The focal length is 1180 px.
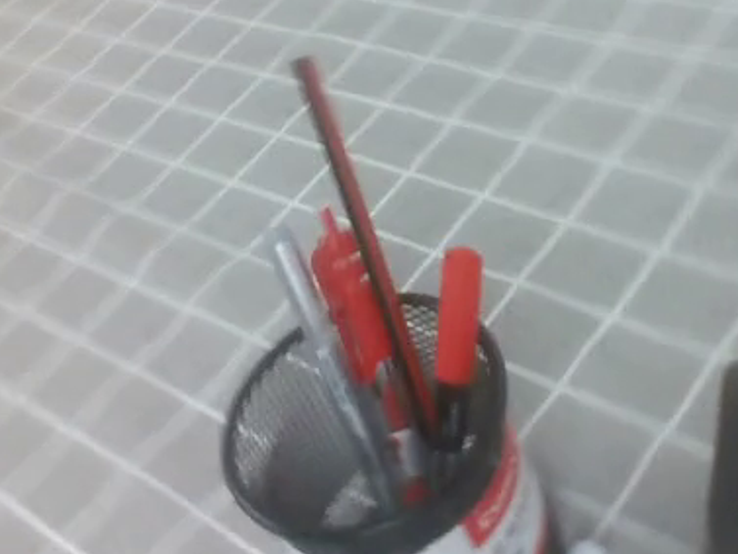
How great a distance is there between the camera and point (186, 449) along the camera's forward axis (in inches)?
19.40

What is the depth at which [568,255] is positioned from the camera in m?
0.51

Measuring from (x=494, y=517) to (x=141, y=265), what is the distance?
0.980 feet

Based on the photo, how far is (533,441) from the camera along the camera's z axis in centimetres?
44.3

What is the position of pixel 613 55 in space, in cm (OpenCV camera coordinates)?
(12.6, -11.5, 60.4)

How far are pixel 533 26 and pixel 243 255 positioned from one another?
8.32 inches

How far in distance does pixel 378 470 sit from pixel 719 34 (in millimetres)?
341

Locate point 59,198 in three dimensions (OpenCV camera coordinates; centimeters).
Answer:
(-17.0, -4.4, 66.2)

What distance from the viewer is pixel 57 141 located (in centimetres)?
71.1

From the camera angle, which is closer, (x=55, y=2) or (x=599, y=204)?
(x=599, y=204)

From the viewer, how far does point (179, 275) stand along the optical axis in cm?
58.1

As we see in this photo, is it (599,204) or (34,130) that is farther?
(34,130)

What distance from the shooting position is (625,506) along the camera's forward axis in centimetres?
41.2

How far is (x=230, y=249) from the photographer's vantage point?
58.3cm

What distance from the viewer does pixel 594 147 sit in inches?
21.87

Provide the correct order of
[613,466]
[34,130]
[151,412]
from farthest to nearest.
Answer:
[34,130], [151,412], [613,466]

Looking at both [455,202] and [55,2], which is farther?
[55,2]

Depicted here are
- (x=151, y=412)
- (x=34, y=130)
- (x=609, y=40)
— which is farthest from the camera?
(x=34, y=130)

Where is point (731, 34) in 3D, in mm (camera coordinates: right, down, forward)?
(182, -122, 586)

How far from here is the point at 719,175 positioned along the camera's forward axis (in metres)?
0.52

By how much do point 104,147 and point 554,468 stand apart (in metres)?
0.37

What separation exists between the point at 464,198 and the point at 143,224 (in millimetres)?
175

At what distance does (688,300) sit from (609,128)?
12.4cm
